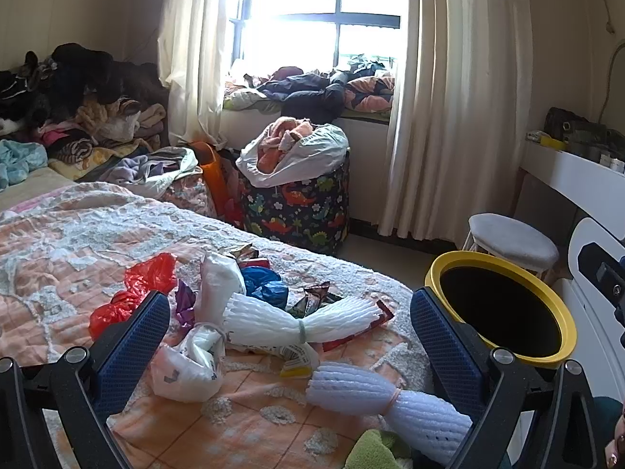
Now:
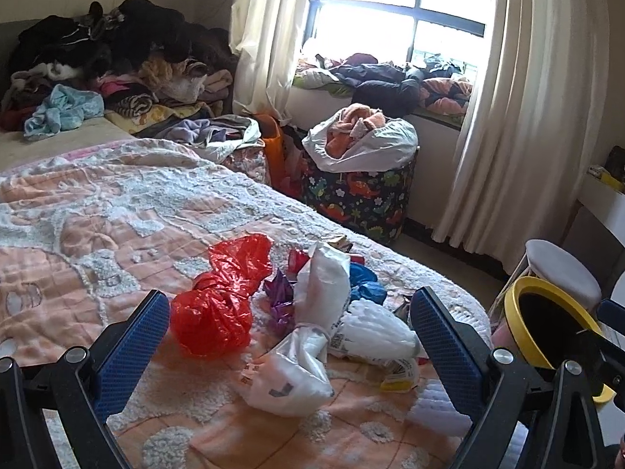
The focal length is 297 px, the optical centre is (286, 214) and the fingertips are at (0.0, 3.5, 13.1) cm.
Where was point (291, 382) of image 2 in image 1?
[177, 368]
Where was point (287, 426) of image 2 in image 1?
[191, 412]
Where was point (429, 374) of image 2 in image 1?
[331, 358]
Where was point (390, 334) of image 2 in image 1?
[269, 322]
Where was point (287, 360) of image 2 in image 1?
[173, 350]
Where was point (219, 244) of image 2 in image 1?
[134, 267]
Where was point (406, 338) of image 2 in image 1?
[289, 325]
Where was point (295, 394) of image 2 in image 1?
[182, 379]
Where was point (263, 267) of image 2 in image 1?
[168, 281]
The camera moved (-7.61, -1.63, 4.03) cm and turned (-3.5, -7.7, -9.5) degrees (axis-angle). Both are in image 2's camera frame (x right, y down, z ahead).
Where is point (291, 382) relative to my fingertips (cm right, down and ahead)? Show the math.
Match in image 1: (177, 368)
Lens distortion: too large to triangulate
Estimated depth ≈ 16.9 cm
Right of the camera ≈ 0.3 cm
Down from the camera ≈ 10.8 cm
From the fingertips = (right, down, depth) − fingertips = (0.3, 10.8, 16.9) − (0.0, 3.5, 13.1) = (0.3, 7.3, 3.8) cm
Between the fingers? no
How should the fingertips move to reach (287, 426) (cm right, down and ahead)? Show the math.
Match in image 1: (191, 412)
Lens distortion: too large to triangulate
Estimated depth ≈ 17.5 cm
Right of the camera ≈ 0.1 cm
Down from the camera ≈ 15.5 cm
From the fingertips = (right, down, depth) − fingertips = (0.1, 15.5, 17.5) − (0.0, 3.5, 13.1) = (0.1, 12.0, 4.4) cm
Between the fingers? no
